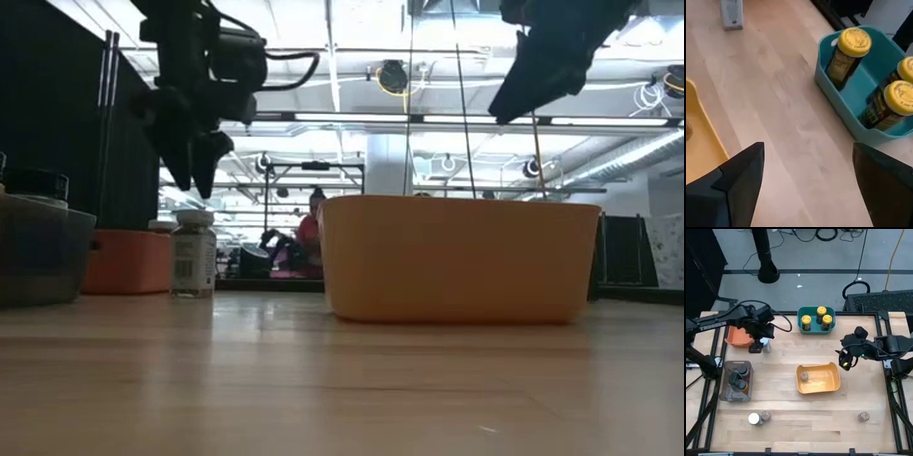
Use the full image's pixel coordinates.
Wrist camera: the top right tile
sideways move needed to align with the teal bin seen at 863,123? Around 111 millimeters right.
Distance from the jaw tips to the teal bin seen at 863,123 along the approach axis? I'd say 215 millimeters.
